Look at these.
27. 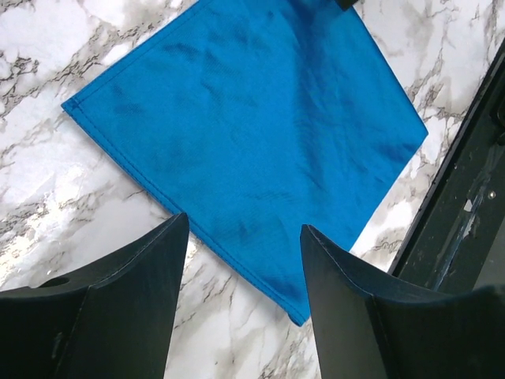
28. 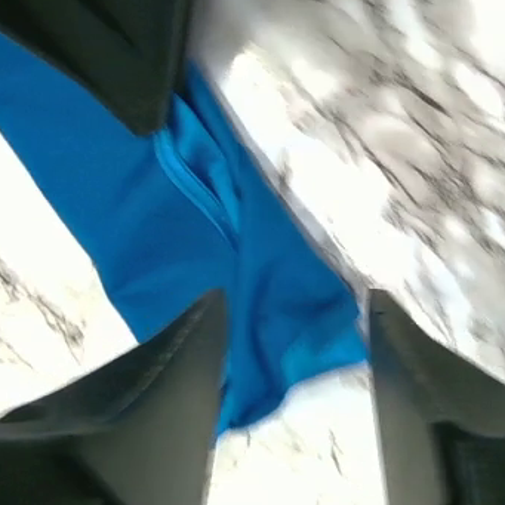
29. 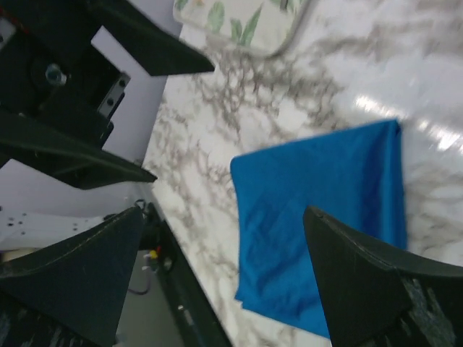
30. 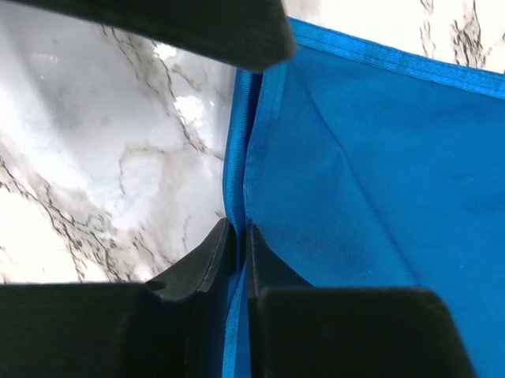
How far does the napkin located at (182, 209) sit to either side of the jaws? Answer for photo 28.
4.6 centimetres to the left, roughly.
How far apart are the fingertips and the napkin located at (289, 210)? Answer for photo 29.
I'd put it at 25.0 centimetres.
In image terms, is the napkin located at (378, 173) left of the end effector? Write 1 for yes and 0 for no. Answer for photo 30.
0
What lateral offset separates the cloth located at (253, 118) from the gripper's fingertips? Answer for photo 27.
0.5 centimetres to the right, approximately.
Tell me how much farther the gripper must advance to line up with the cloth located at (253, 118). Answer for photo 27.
12.8 centimetres more.
